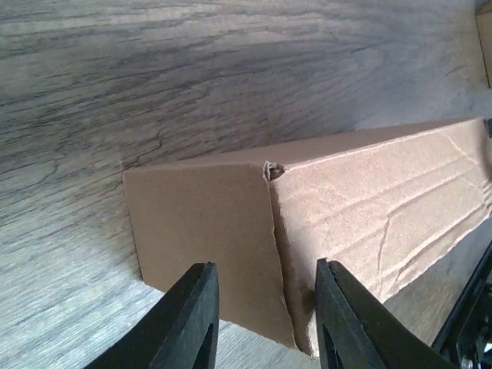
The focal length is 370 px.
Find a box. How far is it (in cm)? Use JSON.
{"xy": [379, 201], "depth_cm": 12.5}
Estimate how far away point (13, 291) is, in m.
0.127
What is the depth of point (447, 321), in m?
0.393
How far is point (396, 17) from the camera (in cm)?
33.8
